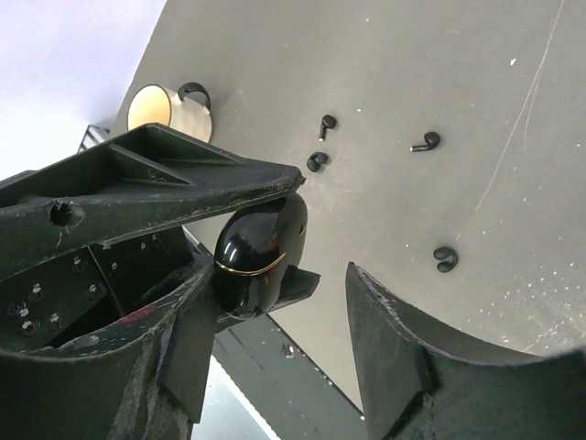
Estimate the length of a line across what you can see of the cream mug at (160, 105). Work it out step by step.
Physical span ~ 10.8 cm
Endpoints: (131, 101), (210, 113)
Apparent span = sqrt((210 - 131)**2 + (113 - 101)**2) = 80 px
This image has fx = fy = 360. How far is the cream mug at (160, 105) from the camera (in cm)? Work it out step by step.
Distance = focal length * physical span / apparent span = 360 * 10.8 / 80 = 48.6 cm
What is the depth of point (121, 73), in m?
0.663
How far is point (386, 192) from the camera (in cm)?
41.4
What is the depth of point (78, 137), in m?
0.691
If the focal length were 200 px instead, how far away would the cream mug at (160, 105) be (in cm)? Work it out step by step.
Distance = focal length * physical span / apparent span = 200 * 10.8 / 80 = 27.0 cm
